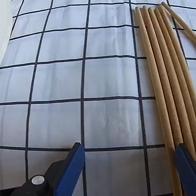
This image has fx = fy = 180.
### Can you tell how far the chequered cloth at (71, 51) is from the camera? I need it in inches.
That's 6.3 inches.

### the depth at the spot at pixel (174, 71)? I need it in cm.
The camera is 14.2 centimetres from the spot at pixel (174, 71).

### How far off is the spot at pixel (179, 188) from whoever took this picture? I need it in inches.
The camera is 4.2 inches from the spot at pixel (179, 188).

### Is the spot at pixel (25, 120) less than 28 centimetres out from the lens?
Yes

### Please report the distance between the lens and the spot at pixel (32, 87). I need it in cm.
Approximately 15.1 centimetres.

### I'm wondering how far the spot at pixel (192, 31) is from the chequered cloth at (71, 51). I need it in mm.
About 125 millimetres, straight-line.

